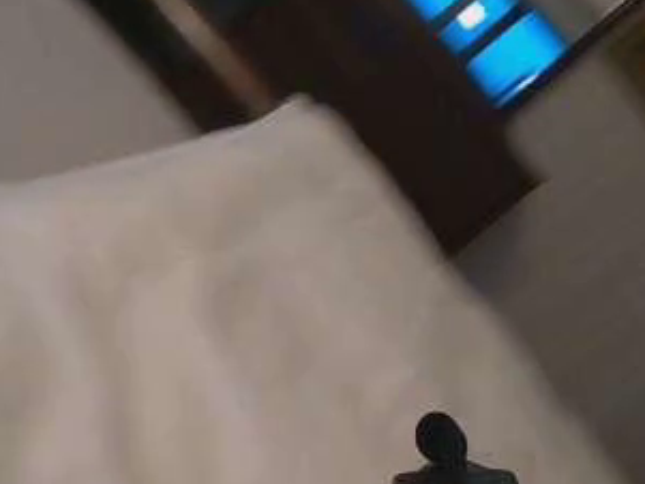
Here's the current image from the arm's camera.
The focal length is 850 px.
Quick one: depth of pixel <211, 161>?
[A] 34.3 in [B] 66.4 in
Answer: A
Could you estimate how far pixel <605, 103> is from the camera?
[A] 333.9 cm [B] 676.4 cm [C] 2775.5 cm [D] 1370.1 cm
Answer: A
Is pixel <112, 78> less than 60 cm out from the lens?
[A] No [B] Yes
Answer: A
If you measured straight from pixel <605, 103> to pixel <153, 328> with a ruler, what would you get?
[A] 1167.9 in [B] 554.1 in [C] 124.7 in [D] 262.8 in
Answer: C
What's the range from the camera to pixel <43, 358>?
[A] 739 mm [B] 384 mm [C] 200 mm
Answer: B
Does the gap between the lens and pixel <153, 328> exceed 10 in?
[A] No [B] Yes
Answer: B
